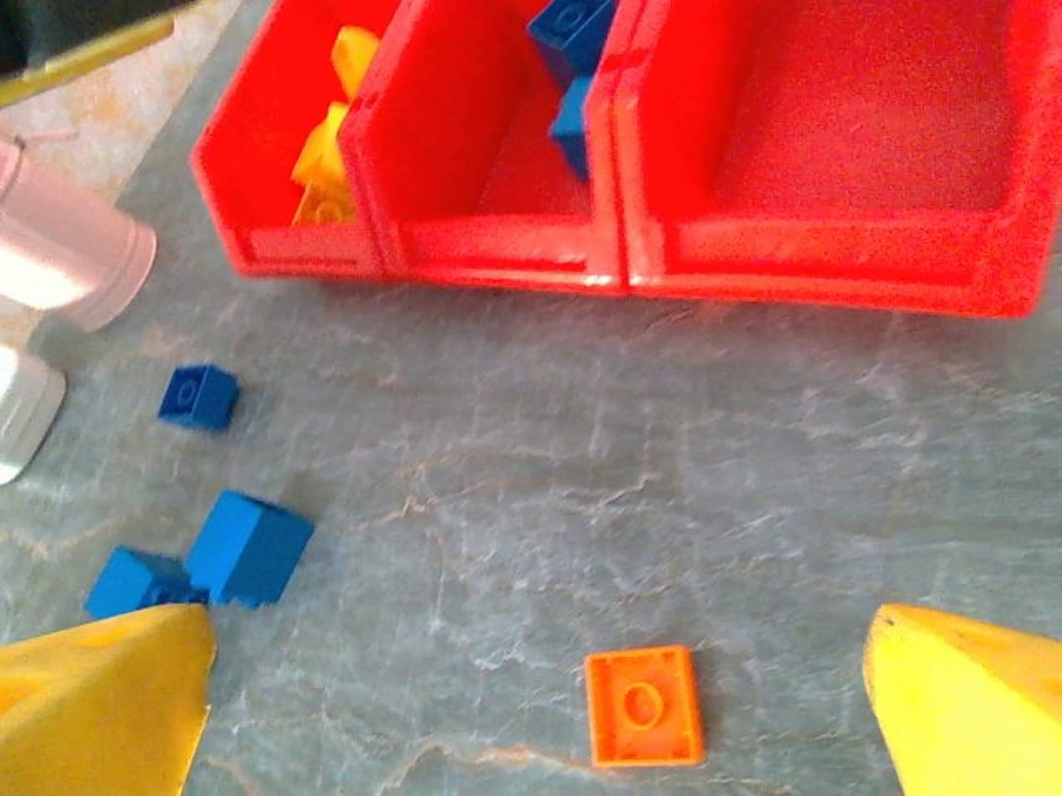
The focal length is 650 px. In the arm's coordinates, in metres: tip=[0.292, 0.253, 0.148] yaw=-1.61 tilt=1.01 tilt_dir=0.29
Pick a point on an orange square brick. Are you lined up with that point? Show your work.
Orange square brick: at (639, 689)
Going straight down, the gripper lands at: (738, 681)
Offset right in the picture ~ -0.028 m
Offset up in the picture ~ -0.001 m
Picture right, in the arm's axes = (cos(yaw), sin(yaw)) = (cos(-1.61), sin(-1.61)) = (-0.039, -0.999)
Picture up, in the arm's axes = (-sin(yaw), cos(yaw)) = (0.999, -0.039)
Move = offset right * picture right + offset up * picture up = -0.028 * (-0.039, -0.999) + (-0.001) * (0.999, -0.039) = (0.000, 0.028) m
Target = tip + move = (0.292, 0.253) + (0.000, 0.028) = (0.292, 0.281) m
Length of the move = sqrt(0.000**2 + 0.028**2) = 0.028 m
Lined up (within 0.02 m)? 0.028 >= 0.02, so no
